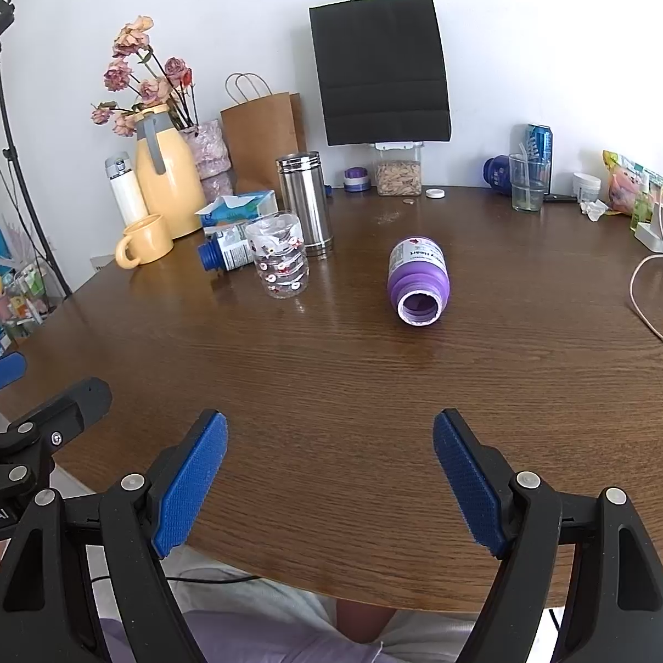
**Question:** How far back from the lens is the cup near 148,237? Round it.
**Answer:** 58cm.

**Question:** Quick one: is the purple bottle near 416,270 under 2.6cm wide? True or false?
**Answer:** False.

**Question:** Okay, the purple bottle near 416,270 versus the brown paper bag: which one's closer to the camera?
**Answer:** The purple bottle.

